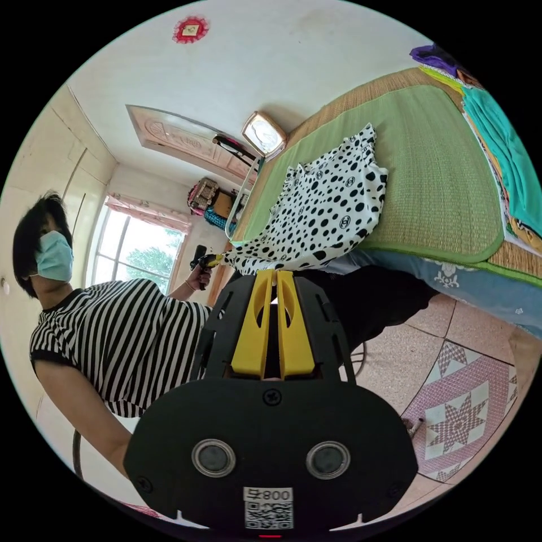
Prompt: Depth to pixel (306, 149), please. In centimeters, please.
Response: 71.1 centimeters, roughly.

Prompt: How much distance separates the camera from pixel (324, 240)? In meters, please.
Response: It's about 0.435 meters away.

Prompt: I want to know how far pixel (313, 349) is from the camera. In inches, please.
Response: It's 2.6 inches away.

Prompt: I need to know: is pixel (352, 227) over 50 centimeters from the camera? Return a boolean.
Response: false

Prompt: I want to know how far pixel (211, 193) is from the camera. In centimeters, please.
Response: It's roughly 227.1 centimeters from the lens.

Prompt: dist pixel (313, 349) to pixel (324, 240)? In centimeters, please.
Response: That's roughly 41.4 centimeters.

